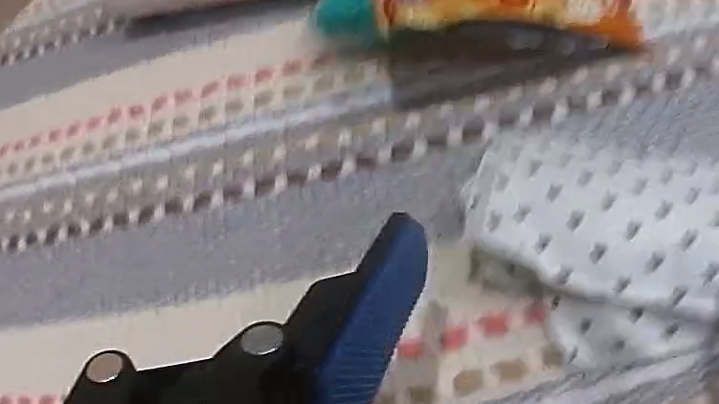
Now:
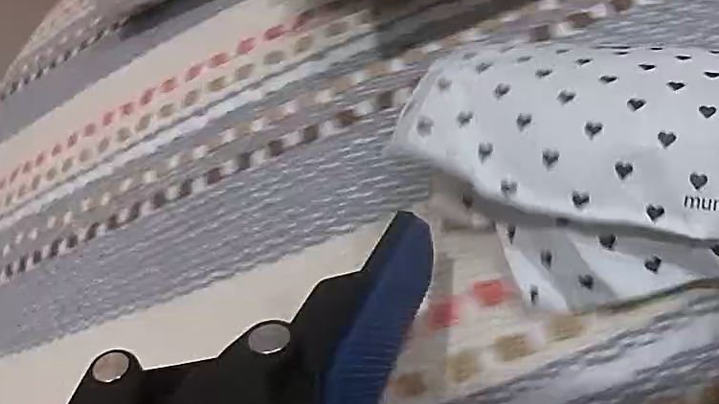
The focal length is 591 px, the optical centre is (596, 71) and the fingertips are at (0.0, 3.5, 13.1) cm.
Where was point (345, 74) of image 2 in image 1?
[364, 120]
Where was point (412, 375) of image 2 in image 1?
[424, 386]
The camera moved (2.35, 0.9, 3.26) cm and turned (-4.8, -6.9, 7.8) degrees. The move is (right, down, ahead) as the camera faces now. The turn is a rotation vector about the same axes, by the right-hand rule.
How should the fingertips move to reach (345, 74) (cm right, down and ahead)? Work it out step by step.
Match in image 1: (364, 120)
Lens distortion: noticeable, but triangulation still works here
Corrected for the turn = (364, 120) rotated by (4.8, 6.9, -7.8) degrees = (449, 95)
Shift in x = 449 - 345 = 104 px
Pixels from centre = 449 - 596 = -147 px
Depth = (focal length × move right - pixels from centre × move ahead) / shift = (591 × 2.35 - (-147) × 3.26) / 104 = (1388.85 - (-479.22)) / 104 = 1868.07 / 104 = 18.0 cm
Right of the camera ≈ -8.2 cm
Down from the camera ≈ 0.1 cm
Offset = (right, down, depth) - fingertips = (-8.2, 0.1, 18.0) - (0.0, 3.5, 13.1) = (-8.2, -3.4, 4.9) cm
Between the fingers? no
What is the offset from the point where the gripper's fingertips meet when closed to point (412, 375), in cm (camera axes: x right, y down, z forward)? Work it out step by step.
Match in image 1: (424, 386)
Lens distortion: noticeable, but triangulation still works here
Corrected for the turn = (424, 386) rotated by (4.8, 6.9, -7.8) degrees = (542, 333)
Shift in x = 542 - 412 = 130 px
Pixels from centre = 542 - 596 = -54 px
Depth = (focal length × move right - pixels from centre × move ahead) / shift = (591 × 2.35 - (-54) × 3.26) / 130 = (1388.85 - (-176.04)) / 130 = 1564.89 / 130 = 12.0 cm
Right of the camera ≈ -4.3 cm
Down from the camera ≈ 7.1 cm
Offset = (right, down, depth) - fingertips = (-4.3, 7.1, 12.0) - (0.0, 3.5, 13.1) = (-4.3, 3.6, -1.1) cm
Between the fingers? no
